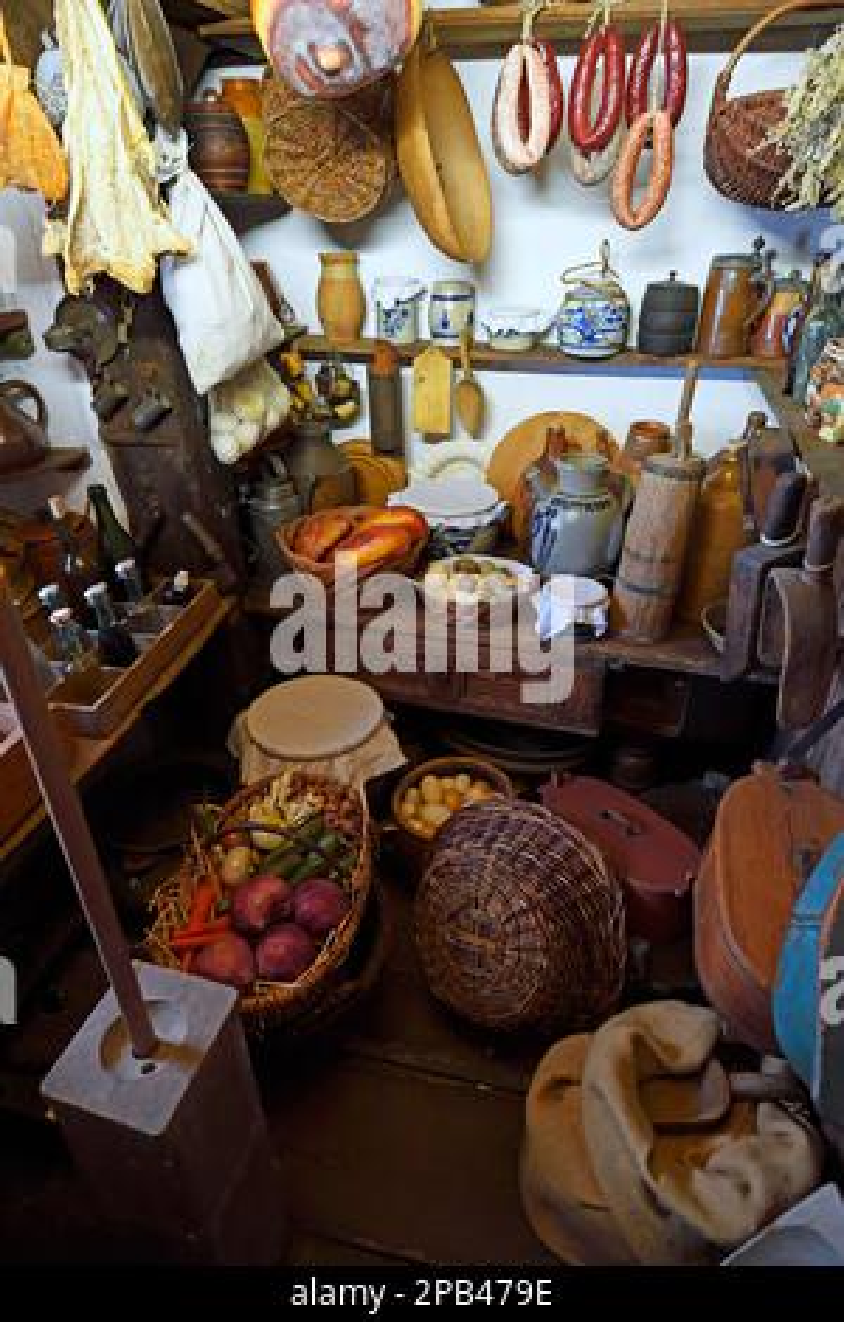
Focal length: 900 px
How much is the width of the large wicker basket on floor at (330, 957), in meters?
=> 0.409 m
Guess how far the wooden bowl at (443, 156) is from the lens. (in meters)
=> 2.058 m
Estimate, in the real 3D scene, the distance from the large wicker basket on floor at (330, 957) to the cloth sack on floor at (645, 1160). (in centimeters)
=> 63.1 cm
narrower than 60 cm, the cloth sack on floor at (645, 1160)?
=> Yes
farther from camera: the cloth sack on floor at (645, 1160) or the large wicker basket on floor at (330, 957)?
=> The large wicker basket on floor
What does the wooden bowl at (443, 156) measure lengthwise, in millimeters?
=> 498 mm
